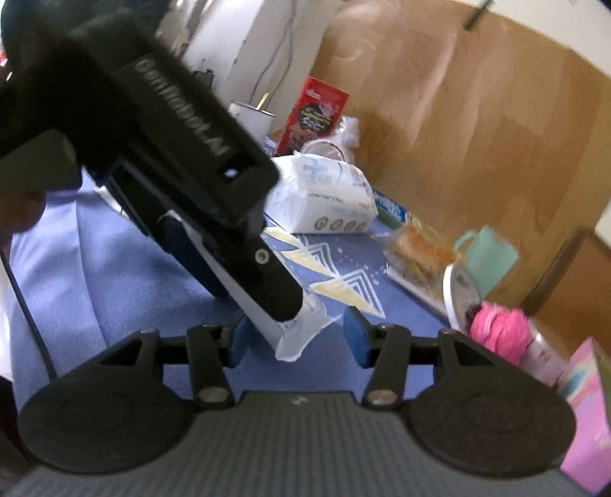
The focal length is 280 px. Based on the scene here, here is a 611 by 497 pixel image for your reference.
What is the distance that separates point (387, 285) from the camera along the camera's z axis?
0.28m

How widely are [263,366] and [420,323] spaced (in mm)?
164

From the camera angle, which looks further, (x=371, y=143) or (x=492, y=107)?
(x=371, y=143)

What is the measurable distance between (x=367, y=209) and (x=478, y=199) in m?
0.28

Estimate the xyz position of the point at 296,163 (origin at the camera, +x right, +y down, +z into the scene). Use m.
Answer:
(-0.002, -0.081, 0.276)

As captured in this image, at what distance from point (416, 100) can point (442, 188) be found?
19.3cm

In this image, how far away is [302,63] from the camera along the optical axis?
68.0cm

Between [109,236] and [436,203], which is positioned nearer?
[109,236]

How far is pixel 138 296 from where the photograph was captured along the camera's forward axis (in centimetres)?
14.5

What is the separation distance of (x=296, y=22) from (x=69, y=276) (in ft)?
2.84

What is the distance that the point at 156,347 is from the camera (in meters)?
0.07

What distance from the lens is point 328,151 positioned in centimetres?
47.1

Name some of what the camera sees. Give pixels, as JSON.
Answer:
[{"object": "pack", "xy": [298, 337]}]

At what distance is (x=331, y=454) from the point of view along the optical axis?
0.131 feet

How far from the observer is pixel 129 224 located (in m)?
0.19

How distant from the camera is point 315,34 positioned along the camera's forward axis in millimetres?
629

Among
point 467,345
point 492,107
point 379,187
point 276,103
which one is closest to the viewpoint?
point 467,345

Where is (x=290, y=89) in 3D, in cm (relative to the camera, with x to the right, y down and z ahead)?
(-2.2, -44.1, 72.2)
